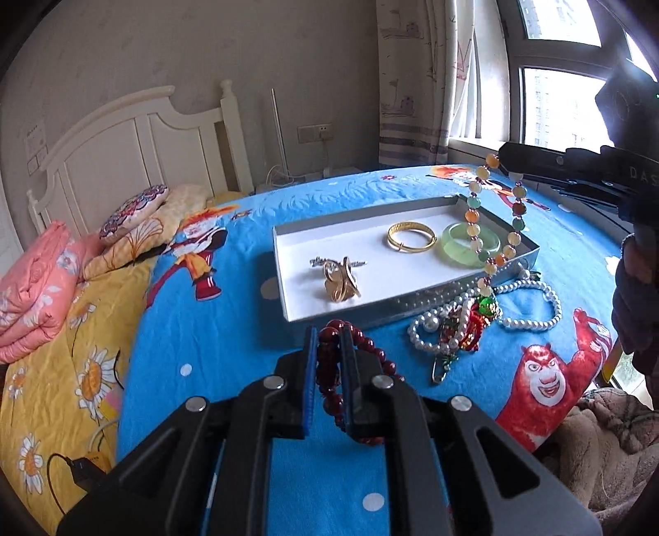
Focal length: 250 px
Nearer to camera: the surface at (x=370, y=258), or the surface at (x=250, y=127)? the surface at (x=370, y=258)
How far away from the viewer does the surface at (x=318, y=346) sit? 0.119 m
what is the distance from camera to the surface at (x=309, y=250) minus the distance to the surface at (x=506, y=158) 0.203 m
How far does the surface at (x=340, y=431) lie from the point of view of this shot? 0.143 m
